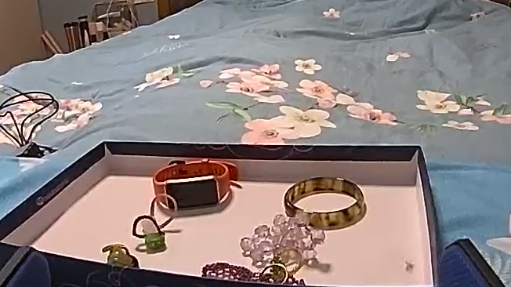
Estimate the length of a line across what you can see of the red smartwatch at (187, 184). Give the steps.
True size ~ 6.9 cm
Opposite edges: (154, 187), (237, 181)
Size in pixels = sqrt((237 - 154)**2 + (187 - 181)**2) = 83 px
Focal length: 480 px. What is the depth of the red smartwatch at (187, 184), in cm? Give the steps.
Depth = focal length * true size / size in pixels = 480 * 6.9 / 83 = 39.9 cm
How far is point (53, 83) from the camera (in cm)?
125.6
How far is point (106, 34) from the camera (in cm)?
264.5
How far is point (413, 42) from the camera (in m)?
1.30
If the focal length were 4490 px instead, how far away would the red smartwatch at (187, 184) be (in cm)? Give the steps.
Depth = focal length * true size / size in pixels = 4490 * 6.9 / 83 = 373.3 cm
